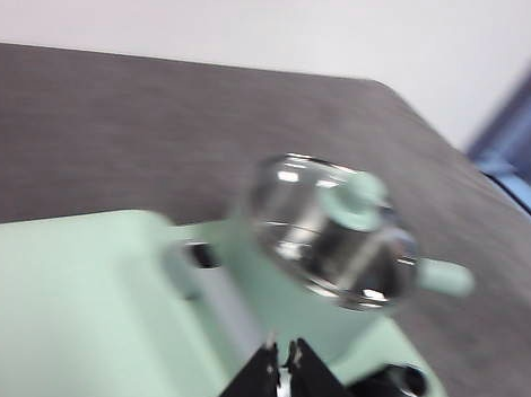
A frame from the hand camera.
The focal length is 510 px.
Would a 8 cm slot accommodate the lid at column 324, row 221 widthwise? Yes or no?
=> no
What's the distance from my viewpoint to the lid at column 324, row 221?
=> ~15 in
